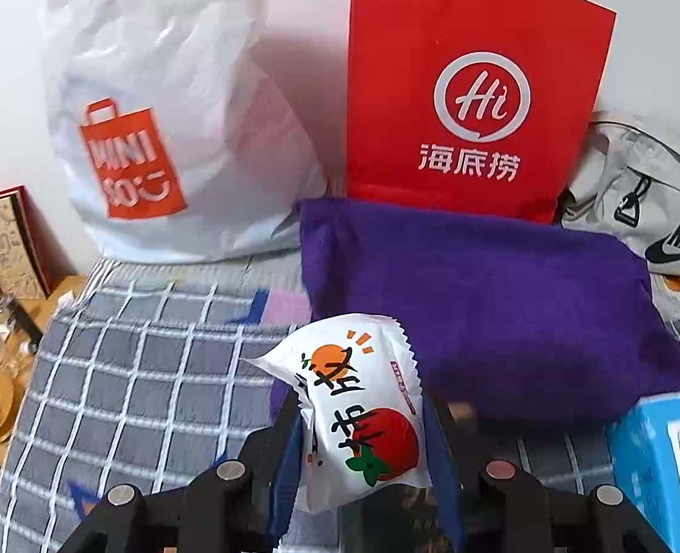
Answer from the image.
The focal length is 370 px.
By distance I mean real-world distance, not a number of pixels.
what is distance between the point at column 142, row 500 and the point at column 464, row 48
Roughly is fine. around 324 mm
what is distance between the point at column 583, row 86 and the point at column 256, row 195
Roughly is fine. around 300 mm
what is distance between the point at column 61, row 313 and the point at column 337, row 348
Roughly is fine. around 310 mm
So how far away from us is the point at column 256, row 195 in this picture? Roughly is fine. around 289 mm
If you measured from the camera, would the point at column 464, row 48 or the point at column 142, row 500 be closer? the point at column 142, row 500
